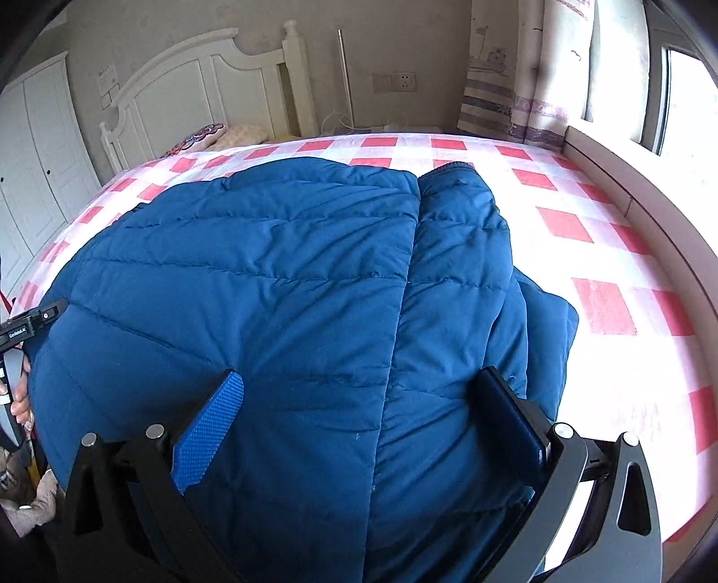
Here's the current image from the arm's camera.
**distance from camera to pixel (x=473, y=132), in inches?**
27.7 in, roughly.

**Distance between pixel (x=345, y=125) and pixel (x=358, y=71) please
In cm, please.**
Looks like 25.9 cm.

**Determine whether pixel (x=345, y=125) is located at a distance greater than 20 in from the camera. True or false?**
true

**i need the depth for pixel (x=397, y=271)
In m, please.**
Roughly 0.132 m from the viewpoint.

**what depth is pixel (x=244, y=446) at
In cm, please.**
9.0 cm or so.

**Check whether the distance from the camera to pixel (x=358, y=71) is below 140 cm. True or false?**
true

